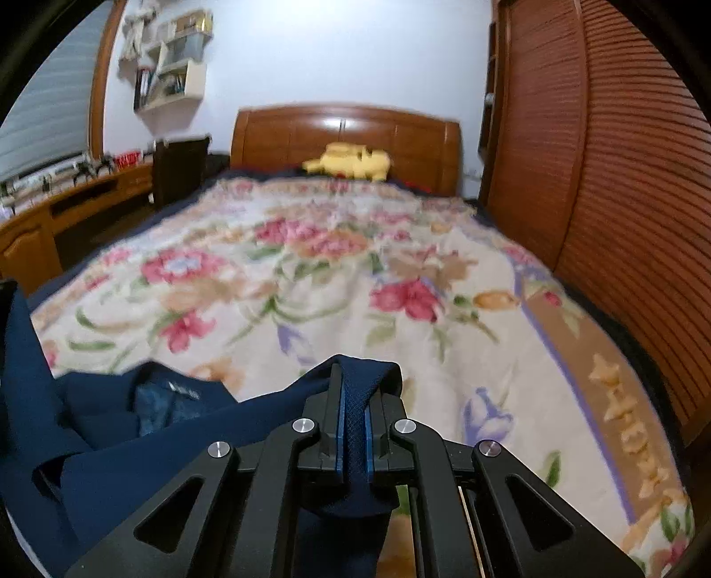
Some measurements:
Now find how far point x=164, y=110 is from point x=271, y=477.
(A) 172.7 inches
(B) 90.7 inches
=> B
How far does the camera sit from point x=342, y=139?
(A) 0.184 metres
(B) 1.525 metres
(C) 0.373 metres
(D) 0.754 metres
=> B
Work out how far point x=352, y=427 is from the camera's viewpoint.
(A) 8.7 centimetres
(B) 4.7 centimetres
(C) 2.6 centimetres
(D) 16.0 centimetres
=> A
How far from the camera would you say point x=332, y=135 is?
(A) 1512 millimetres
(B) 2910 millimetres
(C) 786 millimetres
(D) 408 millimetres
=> A
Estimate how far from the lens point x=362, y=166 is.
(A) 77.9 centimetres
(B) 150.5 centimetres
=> B
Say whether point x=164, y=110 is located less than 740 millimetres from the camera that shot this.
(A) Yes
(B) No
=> B
